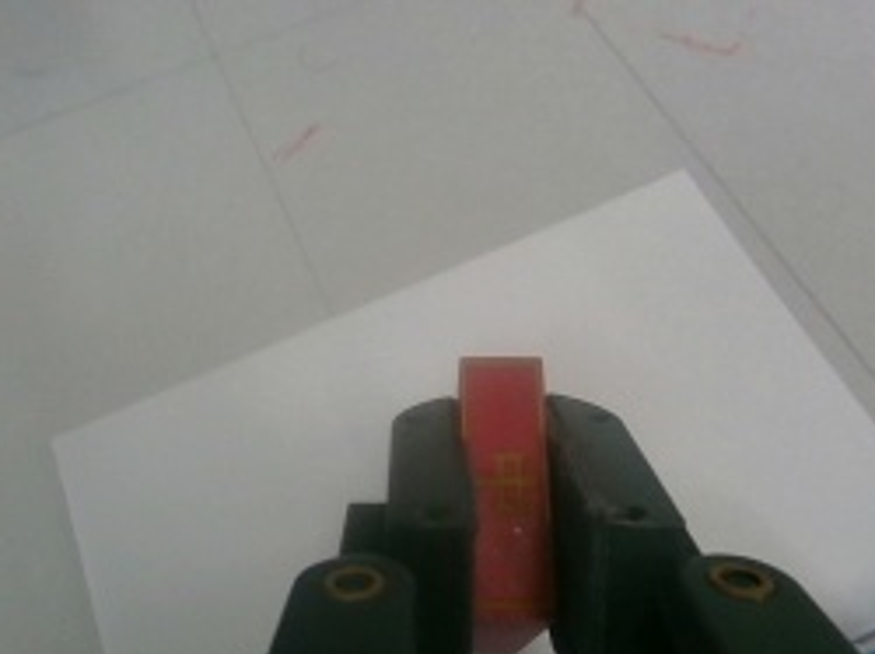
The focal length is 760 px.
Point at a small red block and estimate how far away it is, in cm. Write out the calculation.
Position in the image: (505, 508)
Opposite edges: (500, 360), (514, 653)
Span in the image = sqrt((514 - 500)^2 + (653 - 360)^2) = 293 px
Physical span: about 3.9 cm
Depth = focal length * physical span / span in the image = 760 * 3.9 / 293 = 10.1 cm
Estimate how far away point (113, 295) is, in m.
0.172
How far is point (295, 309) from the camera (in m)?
0.166
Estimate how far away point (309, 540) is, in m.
0.144
